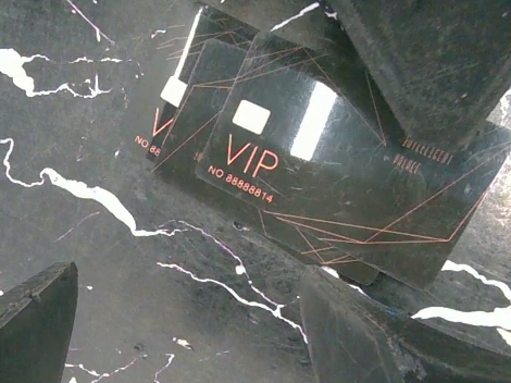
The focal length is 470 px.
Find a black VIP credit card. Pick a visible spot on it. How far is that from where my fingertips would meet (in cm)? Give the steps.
Where the fingertips would meet: at (186, 276), depth ≈ 14.9 cm
Black VIP credit card: at (309, 155), depth ≈ 15.8 cm
Forward = object depth − fingertip depth = 15.8 − 14.9 = 0.9 cm
Right of the fingertips ≈ 4.1 cm
Down from the fingertips ≈ -4.0 cm
Distance = √(forward² + right² + down²) = √(0.9² + 4.1² + (-4.0)²) = 5.8 cm
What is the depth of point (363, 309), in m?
0.103
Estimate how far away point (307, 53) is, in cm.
15.6
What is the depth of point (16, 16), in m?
0.196
